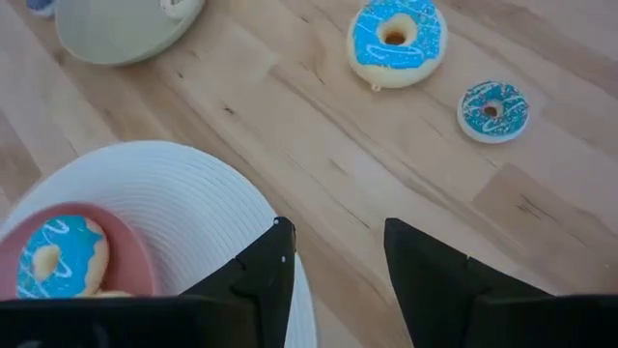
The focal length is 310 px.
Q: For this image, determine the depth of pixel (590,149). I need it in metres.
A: 0.226 metres.
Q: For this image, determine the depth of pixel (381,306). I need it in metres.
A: 0.230 metres.
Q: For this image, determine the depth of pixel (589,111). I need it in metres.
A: 0.232 metres.
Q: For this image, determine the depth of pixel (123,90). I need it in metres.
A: 0.344 metres.
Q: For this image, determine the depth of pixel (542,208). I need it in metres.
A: 0.223 metres.
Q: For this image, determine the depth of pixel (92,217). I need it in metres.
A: 0.279 metres.
